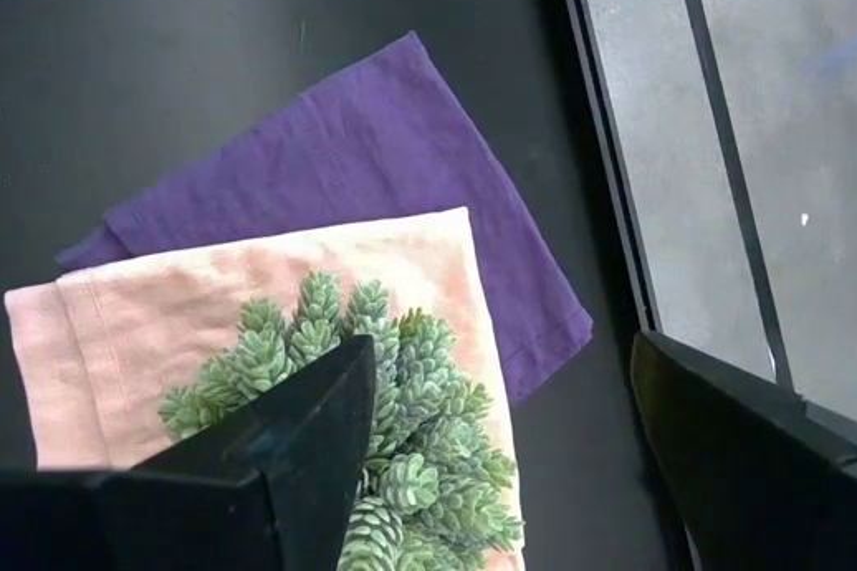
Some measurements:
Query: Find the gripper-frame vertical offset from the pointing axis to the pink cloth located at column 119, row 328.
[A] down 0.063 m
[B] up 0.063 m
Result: [A] down 0.063 m
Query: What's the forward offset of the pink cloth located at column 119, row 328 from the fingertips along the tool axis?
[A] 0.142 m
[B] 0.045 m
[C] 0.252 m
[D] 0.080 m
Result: [A] 0.142 m
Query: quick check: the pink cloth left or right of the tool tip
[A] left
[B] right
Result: [A] left
